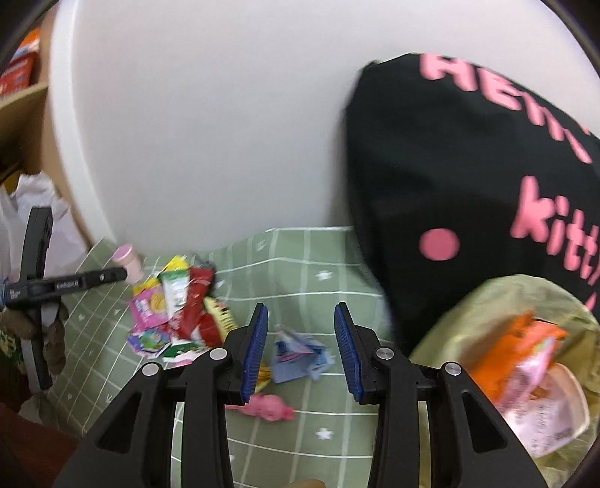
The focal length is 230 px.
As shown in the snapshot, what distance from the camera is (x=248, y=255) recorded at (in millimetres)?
342

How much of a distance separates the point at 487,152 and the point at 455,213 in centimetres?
7.1

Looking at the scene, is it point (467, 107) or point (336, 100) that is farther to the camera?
point (336, 100)

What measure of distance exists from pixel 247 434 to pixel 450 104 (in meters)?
0.391

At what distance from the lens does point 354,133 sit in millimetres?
217

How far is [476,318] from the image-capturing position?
0.441ft

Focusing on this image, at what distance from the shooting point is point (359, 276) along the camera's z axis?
27.7 centimetres

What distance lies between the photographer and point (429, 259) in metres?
0.205

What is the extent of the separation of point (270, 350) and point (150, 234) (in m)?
0.344

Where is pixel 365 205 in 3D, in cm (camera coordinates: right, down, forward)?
(6.9, -5.0, 23.5)

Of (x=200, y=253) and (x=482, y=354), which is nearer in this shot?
(x=482, y=354)

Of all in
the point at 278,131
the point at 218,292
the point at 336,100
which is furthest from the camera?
the point at 218,292

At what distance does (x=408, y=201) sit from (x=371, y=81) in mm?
132

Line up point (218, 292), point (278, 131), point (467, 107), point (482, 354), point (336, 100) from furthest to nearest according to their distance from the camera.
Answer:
point (218, 292)
point (278, 131)
point (336, 100)
point (467, 107)
point (482, 354)

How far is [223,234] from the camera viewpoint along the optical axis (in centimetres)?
38.0

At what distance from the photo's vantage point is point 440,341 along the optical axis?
5.76 inches

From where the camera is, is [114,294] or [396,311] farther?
[114,294]

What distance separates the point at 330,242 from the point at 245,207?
0.465 feet

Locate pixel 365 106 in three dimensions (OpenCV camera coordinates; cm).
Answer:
(6.8, -15.1, 19.8)

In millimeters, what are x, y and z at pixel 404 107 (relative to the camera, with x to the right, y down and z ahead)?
(101, -141, 176)

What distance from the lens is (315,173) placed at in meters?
0.298

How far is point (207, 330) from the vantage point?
0.809 ft

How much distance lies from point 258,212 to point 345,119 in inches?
7.43
